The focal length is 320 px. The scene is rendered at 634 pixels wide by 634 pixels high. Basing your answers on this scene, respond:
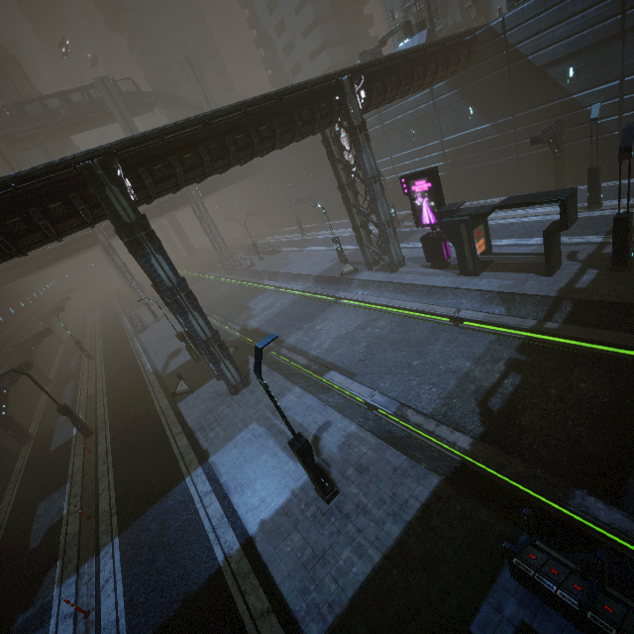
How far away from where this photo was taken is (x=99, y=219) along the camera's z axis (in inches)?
504

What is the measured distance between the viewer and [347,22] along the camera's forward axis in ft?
162

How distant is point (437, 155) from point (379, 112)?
7.59 meters

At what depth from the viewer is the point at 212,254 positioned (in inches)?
2625

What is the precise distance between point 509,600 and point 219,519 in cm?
854

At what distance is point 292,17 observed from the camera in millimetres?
49219

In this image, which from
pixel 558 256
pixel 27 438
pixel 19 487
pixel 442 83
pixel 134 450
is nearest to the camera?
pixel 558 256

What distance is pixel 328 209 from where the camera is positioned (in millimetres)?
46219

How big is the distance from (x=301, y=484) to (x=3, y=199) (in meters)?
13.7

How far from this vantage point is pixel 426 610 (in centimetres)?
686

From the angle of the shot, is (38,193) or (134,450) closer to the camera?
(38,193)

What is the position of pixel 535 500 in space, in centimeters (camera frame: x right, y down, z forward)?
(589, 495, 855)

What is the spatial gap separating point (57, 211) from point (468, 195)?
30.6 metres

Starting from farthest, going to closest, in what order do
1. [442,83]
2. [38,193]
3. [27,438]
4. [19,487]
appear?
[442,83] > [27,438] > [19,487] > [38,193]

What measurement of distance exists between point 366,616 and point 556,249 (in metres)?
16.1

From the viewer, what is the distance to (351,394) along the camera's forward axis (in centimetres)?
1487

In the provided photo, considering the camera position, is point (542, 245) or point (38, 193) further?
point (542, 245)

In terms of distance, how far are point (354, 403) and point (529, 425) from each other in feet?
22.0

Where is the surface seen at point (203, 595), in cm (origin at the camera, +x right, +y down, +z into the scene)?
(-318, 783, 890)

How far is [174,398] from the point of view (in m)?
19.3

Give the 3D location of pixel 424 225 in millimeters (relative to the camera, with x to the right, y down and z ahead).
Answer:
(6596, -5623, 19453)

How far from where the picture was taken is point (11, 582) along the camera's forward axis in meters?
12.0
